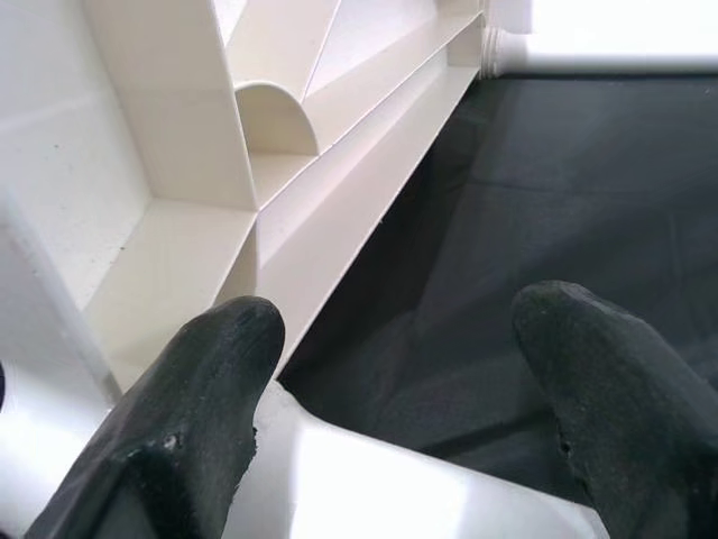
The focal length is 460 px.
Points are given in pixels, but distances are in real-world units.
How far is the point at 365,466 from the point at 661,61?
500mm

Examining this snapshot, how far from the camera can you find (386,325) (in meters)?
0.180

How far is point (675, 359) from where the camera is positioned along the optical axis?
65 millimetres

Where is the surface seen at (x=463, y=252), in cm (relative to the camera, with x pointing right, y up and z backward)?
(5.2, 0.5, -22.1)

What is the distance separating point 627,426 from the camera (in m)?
0.065

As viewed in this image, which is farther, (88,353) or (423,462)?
(423,462)

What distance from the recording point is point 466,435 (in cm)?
13.0

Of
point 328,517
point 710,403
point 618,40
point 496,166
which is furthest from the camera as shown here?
point 618,40

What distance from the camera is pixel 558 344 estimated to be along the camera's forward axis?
8.3 cm

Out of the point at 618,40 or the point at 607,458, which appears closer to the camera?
the point at 607,458

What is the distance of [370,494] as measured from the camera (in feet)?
0.367

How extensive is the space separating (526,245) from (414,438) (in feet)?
0.421

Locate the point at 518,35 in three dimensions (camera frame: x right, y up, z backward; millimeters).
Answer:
(166, 234, -466)

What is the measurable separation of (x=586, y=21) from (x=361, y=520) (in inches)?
19.89

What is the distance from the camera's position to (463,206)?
26.2 centimetres

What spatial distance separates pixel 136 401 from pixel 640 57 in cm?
53.5

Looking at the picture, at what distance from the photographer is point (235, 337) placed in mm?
77
